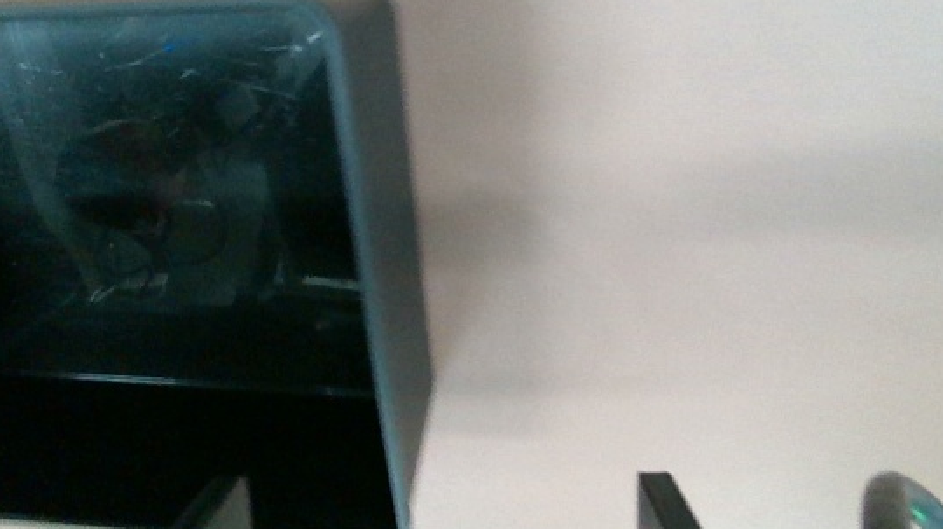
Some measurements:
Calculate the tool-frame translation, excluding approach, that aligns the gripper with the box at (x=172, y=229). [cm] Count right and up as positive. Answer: (-15.1, 4.3)
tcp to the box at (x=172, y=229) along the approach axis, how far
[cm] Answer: 19.3
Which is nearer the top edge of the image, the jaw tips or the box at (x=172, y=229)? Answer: the box at (x=172, y=229)
